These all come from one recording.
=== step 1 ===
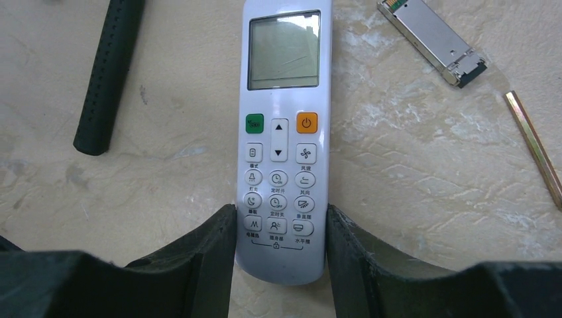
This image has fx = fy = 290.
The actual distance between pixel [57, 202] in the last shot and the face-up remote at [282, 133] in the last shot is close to 18.1 cm.
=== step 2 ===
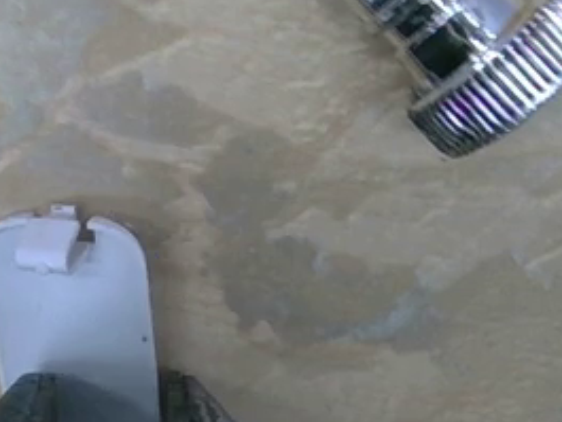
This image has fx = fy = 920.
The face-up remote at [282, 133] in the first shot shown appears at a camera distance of 13.3 cm.
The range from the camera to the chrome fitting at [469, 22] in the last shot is 11.4 cm.
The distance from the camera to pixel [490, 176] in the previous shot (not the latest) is 13.3 cm.
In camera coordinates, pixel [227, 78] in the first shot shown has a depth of 16.8 cm.
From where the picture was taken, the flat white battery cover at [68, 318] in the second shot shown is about 13.8 cm away.
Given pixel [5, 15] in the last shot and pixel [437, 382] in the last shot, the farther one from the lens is pixel [437, 382] in the last shot.
